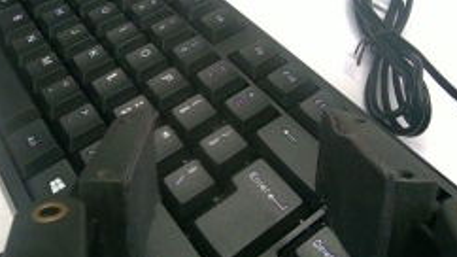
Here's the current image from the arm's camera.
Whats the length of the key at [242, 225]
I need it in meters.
0.035
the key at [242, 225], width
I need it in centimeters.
2.0
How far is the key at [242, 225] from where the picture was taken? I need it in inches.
5.2
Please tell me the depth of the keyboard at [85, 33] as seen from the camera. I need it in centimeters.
19.2
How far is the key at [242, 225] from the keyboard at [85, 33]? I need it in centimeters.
11.7
